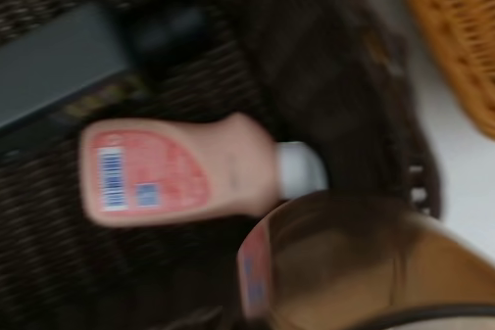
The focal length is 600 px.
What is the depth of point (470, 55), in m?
0.249
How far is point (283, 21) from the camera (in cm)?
27.3
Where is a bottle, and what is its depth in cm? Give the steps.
Location: (151, 171)
Opposite edges: (80, 174), (321, 163)
Size in the image = √((321 − 80)² + (174 − 163)²) = 241 px
Real size ≈ 11.3 cm
Distance from the camera = focal length × real size ÷ size in the image = 600 × 11.3 ÷ 241 = 28.1 cm
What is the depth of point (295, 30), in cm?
26.7
